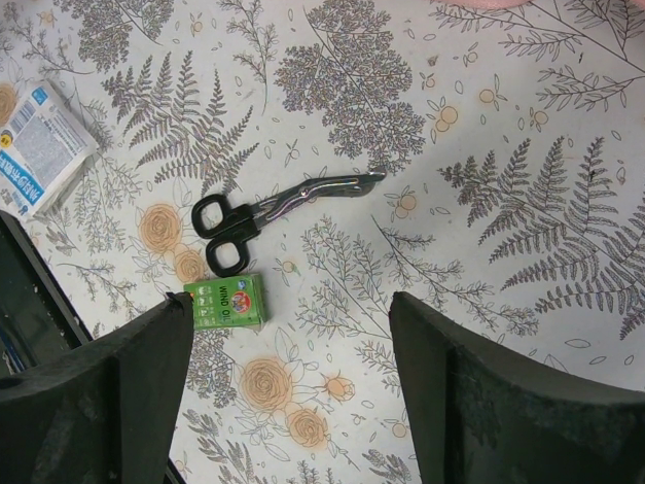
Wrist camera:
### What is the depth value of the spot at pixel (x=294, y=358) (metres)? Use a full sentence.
From the viewpoint of this photo, the spot at pixel (x=294, y=358) is 0.316 m away.

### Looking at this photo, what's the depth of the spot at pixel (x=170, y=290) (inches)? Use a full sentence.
The spot at pixel (x=170, y=290) sits 13.6 in from the camera.

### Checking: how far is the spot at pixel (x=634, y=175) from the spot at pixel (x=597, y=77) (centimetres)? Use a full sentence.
A straight line from the spot at pixel (x=634, y=175) to the spot at pixel (x=597, y=77) would be 6.0 cm long.

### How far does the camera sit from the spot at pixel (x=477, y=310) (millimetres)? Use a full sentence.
The spot at pixel (x=477, y=310) has a depth from the camera of 282 mm.

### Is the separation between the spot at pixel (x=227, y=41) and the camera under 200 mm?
no

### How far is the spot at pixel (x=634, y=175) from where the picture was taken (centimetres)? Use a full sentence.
The range from the camera to the spot at pixel (x=634, y=175) is 26.0 cm.

